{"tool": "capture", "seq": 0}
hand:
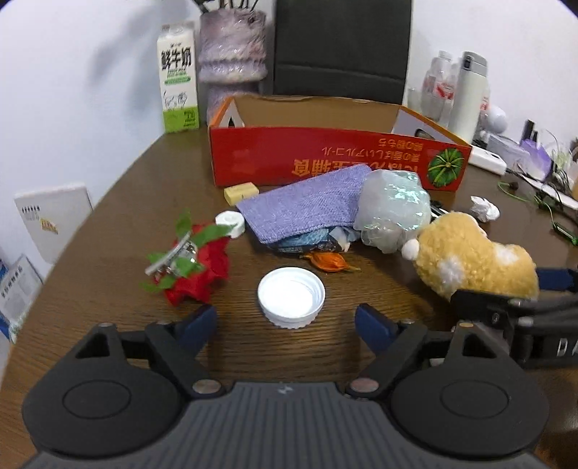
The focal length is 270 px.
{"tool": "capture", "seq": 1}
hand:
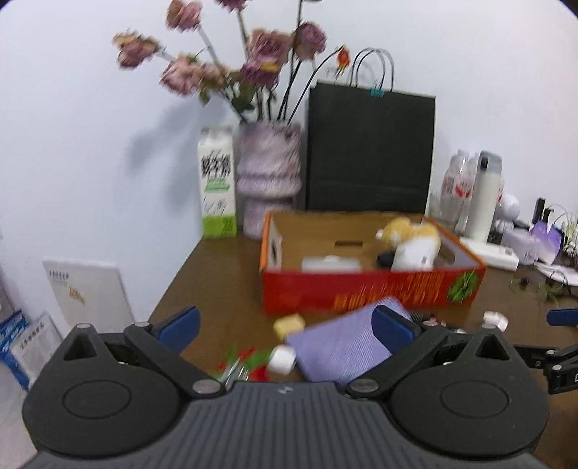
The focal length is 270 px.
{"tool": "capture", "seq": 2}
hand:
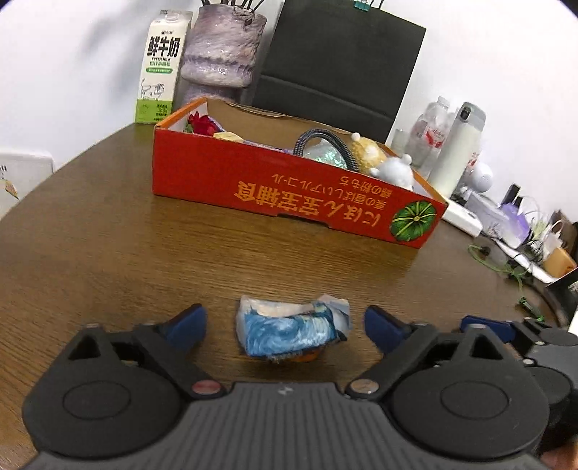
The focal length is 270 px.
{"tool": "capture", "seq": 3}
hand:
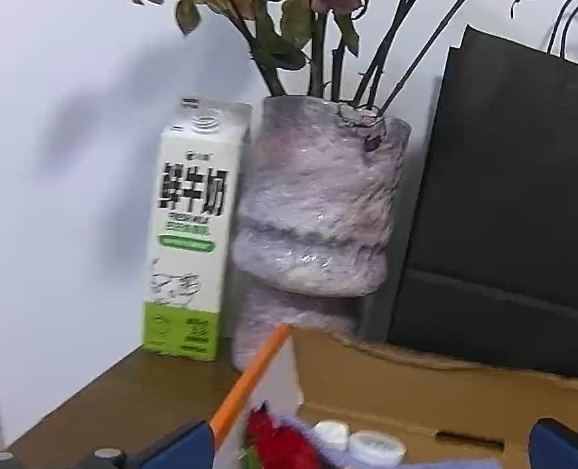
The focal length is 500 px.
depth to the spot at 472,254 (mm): 363
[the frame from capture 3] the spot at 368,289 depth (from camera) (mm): 390
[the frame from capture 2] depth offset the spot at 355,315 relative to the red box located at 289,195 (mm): -60
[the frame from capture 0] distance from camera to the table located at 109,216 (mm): 254
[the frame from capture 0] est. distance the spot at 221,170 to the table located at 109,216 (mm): 140
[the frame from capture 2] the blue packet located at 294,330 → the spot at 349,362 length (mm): 62
